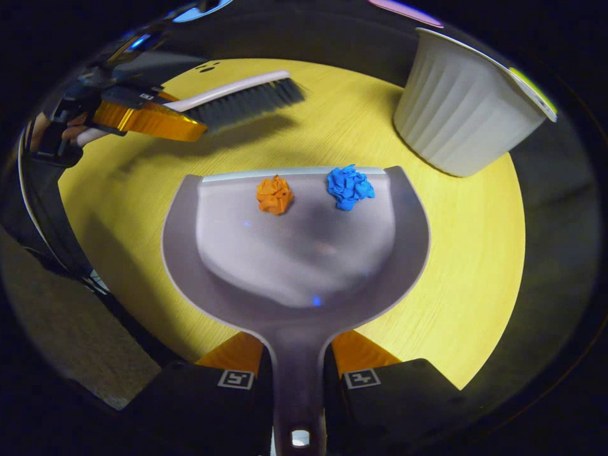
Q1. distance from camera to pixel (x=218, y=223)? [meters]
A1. I'd say 0.170 m.

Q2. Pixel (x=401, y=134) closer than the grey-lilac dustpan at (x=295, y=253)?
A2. no

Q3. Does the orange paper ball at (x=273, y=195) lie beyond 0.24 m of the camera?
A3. no

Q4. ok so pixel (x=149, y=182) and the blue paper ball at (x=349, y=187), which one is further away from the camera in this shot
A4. Pixel (x=149, y=182), I'd say.

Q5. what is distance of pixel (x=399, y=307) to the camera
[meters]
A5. Estimated at 0.173 m.

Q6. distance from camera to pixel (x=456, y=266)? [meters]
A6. About 0.185 m from the camera.

